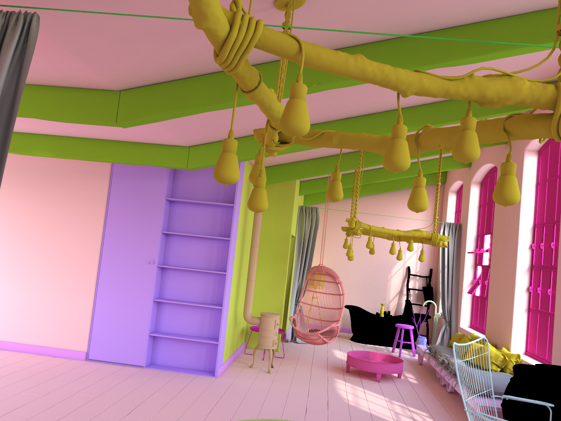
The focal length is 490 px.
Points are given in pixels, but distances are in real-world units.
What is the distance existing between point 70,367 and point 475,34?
19.5 ft

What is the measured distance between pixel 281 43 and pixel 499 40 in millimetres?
2804

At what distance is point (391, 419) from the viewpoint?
219 inches

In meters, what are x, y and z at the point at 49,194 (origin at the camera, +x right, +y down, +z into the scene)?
(-3.31, -0.30, 6.96)

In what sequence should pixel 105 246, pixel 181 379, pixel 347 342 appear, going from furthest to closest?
pixel 347 342, pixel 105 246, pixel 181 379

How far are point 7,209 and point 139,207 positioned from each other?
197 centimetres

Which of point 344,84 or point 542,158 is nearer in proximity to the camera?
point 344,84

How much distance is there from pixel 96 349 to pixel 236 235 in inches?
97.2

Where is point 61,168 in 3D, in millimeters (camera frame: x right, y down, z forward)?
(-3140, -690, 6970)

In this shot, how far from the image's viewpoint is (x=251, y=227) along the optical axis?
8.23 meters

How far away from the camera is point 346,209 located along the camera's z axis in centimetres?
1197

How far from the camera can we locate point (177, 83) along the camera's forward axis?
12.9ft

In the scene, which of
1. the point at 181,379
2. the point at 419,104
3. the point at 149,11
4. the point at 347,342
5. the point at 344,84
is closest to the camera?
the point at 149,11

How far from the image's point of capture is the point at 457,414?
236 inches

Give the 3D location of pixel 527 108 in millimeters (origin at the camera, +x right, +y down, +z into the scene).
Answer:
(2867, -1252, 5644)

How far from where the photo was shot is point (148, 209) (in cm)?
678

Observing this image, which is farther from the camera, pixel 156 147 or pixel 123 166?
pixel 123 166

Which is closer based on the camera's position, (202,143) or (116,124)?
(116,124)

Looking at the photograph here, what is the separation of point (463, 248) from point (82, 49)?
8267 mm

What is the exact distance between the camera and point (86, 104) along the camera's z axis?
3995 millimetres

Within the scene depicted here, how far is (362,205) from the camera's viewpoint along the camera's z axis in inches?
470

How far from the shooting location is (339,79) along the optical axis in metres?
3.81

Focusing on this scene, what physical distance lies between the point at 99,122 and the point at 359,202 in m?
8.67
